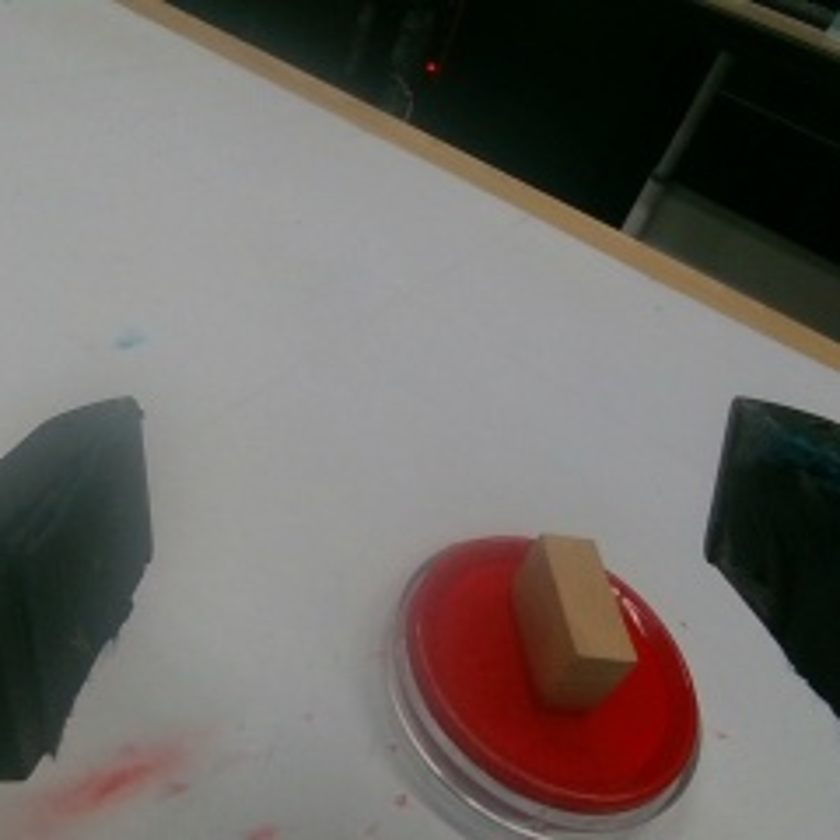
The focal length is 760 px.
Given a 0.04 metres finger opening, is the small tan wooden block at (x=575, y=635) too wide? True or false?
False
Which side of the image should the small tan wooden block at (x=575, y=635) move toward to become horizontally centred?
Left
